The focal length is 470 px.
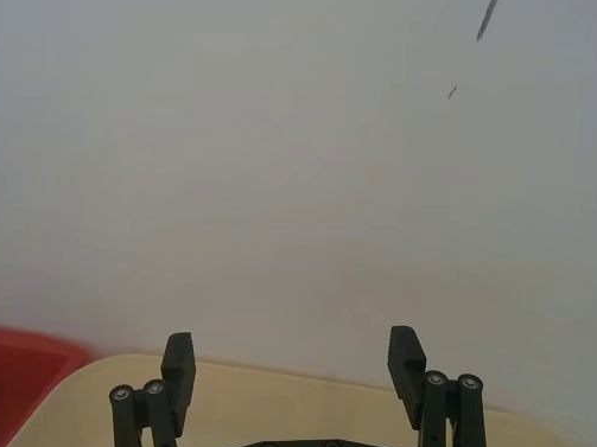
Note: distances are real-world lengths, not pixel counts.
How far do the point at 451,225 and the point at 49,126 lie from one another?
20.8cm

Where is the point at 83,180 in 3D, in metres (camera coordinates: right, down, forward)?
(-0.119, -0.024, 0.252)

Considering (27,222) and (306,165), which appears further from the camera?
(27,222)

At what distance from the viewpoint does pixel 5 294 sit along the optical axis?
32.5 centimetres

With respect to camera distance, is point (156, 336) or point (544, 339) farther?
point (156, 336)

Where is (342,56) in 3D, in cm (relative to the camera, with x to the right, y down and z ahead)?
(1.7, -6.6, 18.9)

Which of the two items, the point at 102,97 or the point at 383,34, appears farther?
the point at 102,97

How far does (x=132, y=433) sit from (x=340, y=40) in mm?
157

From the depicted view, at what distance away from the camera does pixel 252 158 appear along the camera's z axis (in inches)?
8.74

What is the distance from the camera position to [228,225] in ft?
0.811

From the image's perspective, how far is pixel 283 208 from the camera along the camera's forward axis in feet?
0.766

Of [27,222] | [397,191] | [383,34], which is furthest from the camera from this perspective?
[27,222]

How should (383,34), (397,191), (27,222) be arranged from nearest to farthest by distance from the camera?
(383,34) → (397,191) → (27,222)

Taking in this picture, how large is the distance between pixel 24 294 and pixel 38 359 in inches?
2.02

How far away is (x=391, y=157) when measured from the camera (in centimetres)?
20.8

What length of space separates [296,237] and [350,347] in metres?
0.081

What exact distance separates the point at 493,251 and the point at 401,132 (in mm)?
73

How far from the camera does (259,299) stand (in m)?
0.271

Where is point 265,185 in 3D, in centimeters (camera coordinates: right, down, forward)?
(-1.6, -1.8, 22.8)

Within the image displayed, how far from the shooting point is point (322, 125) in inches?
8.12

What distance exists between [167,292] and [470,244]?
17.7 centimetres

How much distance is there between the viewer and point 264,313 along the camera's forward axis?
0.277m

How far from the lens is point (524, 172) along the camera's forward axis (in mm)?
200
